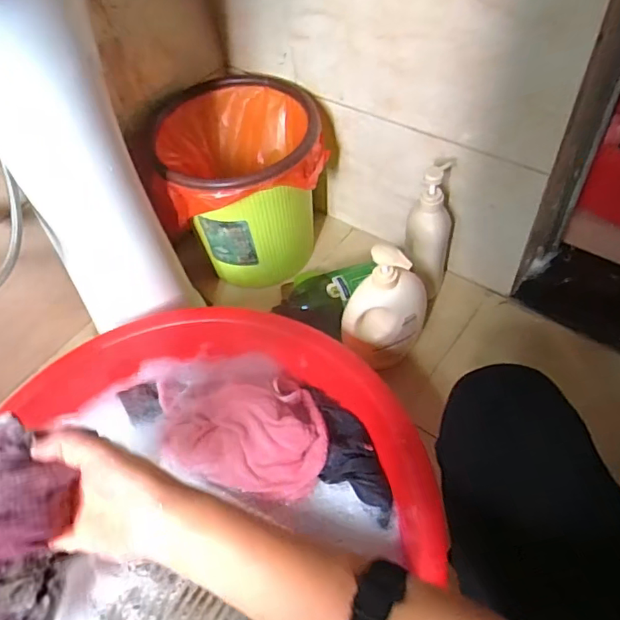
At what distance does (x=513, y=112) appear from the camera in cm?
68.4

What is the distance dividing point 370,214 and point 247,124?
0.281m

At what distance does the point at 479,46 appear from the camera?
0.675 meters

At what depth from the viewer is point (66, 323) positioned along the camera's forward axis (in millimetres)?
946

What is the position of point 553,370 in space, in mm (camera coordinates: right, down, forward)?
(410, 103, 901)

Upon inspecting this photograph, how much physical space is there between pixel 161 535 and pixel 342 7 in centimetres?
70.1

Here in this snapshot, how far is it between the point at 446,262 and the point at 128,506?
0.734 metres

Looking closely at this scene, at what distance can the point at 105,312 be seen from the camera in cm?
89.4

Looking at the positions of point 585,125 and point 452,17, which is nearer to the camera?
point 452,17

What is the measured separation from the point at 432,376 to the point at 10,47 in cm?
72.1

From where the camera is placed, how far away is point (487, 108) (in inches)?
28.06

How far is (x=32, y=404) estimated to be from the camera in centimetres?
71.7

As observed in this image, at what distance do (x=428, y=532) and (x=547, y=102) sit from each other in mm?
524

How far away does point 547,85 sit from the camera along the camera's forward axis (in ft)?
2.090

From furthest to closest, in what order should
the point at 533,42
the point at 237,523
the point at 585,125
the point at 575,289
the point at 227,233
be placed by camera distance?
the point at 575,289 > the point at 227,233 > the point at 585,125 > the point at 533,42 > the point at 237,523

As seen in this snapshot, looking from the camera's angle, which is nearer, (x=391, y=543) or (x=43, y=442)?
(x=43, y=442)

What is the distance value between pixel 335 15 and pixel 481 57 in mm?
220

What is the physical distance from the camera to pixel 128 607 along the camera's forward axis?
0.613 meters

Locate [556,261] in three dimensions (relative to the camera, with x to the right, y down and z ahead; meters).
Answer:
(0.453, -0.090, 0.982)

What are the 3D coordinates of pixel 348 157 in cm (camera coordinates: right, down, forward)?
(6.8, -27.1, 95.3)

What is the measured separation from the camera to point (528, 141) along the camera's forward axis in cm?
69.8

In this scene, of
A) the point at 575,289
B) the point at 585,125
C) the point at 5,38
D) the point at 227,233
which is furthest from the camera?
the point at 575,289

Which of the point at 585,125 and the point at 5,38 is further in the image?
the point at 585,125
